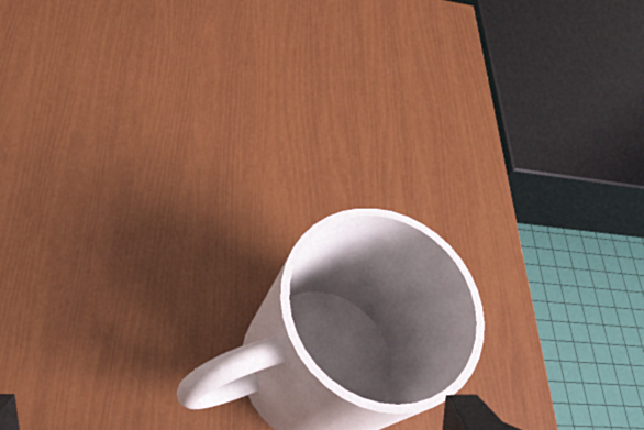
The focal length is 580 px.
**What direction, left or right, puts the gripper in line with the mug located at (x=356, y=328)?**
Right

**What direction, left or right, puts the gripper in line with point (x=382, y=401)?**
Right

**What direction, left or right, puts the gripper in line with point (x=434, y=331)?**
Right

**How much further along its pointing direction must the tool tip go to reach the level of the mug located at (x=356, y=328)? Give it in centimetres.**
15.6 cm

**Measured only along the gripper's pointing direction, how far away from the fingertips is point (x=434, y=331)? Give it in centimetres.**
11.1 cm

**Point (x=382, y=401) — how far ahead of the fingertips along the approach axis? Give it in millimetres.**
133 mm

